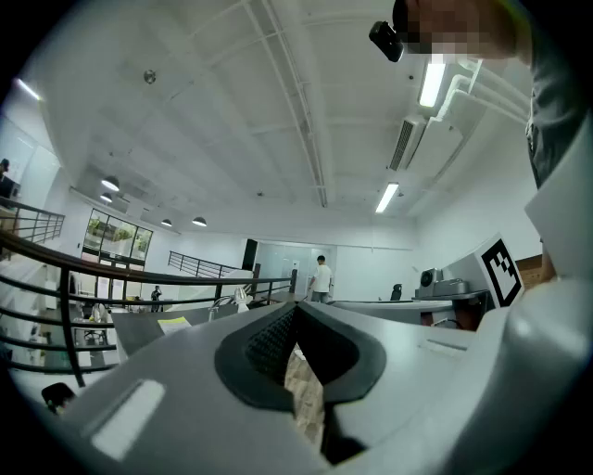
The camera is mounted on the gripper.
Next: depth of the spot at (182, 232) minus depth of the spot at (301, 157).
Answer:
310cm
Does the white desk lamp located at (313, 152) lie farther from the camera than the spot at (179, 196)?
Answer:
no white desk lamp in this image
Find a lamp. Give the pixel, then the depth in centimeters.
Answer:
(237, 299), 54cm
